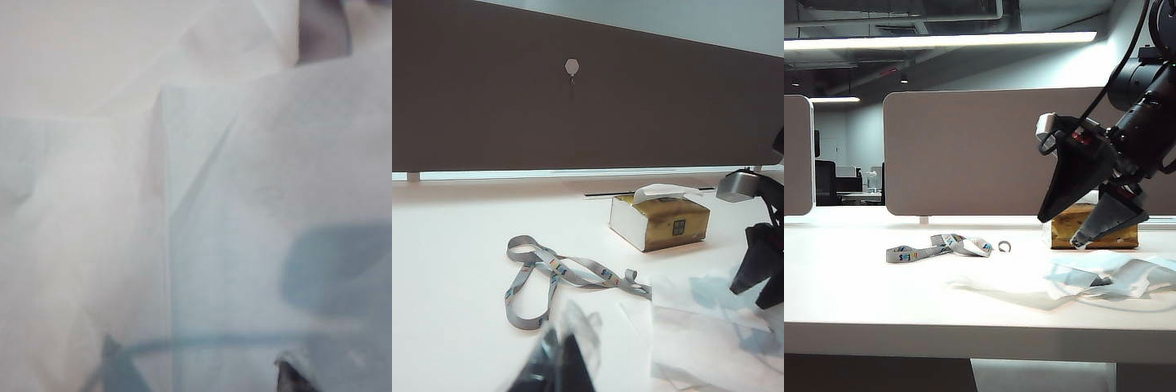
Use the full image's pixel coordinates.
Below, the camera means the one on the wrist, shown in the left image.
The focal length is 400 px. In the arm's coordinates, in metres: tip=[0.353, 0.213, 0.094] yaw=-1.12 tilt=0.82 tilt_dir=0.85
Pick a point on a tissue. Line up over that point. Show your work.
Tissue: at (92, 231)
Spot straight below the gripper: (193, 343)
Offset right in the image ≈ -0.046 m
Offset up in the image ≈ 0.042 m
Image right, in the arm's axes = (cos(yaw), sin(yaw)) = (cos(-1.12), sin(-1.12)) = (0.436, -0.900)
Image up, in the arm's axes = (-sin(yaw), cos(yaw)) = (0.900, 0.436)
Move = offset right × image right + offset up × image up = -0.046 × (0.436, -0.900) + 0.042 × (0.900, 0.436) = (0.018, 0.060) m
Target = tip + move = (0.353, 0.213) + (0.018, 0.060) = (0.371, 0.273) m
Distance to move = √(0.018² + 0.060²) = 0.063 m
Lined up before moving (within 0.02 m)? 0.063 ≥ 0.02, so no
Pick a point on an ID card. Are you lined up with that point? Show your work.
ID card: at (348, 268)
Spot straight below the gripper: (193, 343)
Offset right in the image ≈ 0.052 m
Offset up in the image ≈ 0.027 m
Image right, in the arm's axes = (cos(yaw), sin(yaw)) = (cos(-1.12), sin(-1.12)) = (0.436, -0.900)
Image up, in the arm's axes = (-sin(yaw), cos(yaw)) = (0.900, 0.436)
Move = offset right × image right + offset up × image up = 0.052 × (0.436, -0.900) + 0.027 × (0.900, 0.436) = (0.047, -0.035) m
Target = tip + move = (0.353, 0.213) + (0.047, -0.035) = (0.400, 0.178) m
Distance to move = √(0.047² + (-0.035)²) = 0.059 m
Lined up (within 0.02 m)? 0.059 ≥ 0.02, so no
